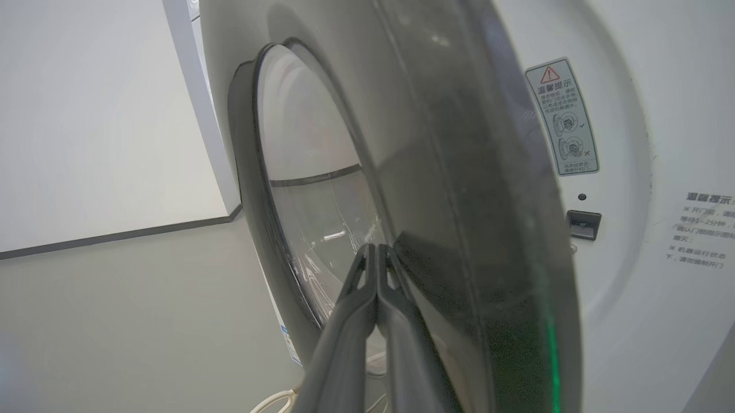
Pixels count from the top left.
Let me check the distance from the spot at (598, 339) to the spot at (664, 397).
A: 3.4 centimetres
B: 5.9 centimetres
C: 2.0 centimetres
B

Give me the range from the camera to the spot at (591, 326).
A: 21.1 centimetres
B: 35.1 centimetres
A

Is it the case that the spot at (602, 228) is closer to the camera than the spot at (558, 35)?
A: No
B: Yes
A

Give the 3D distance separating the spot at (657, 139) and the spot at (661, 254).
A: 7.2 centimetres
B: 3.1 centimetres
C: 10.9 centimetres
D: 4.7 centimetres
A

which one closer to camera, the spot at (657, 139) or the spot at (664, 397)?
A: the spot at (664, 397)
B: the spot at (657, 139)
B

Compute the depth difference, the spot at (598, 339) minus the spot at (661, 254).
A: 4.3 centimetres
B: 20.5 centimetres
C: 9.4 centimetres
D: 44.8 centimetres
A

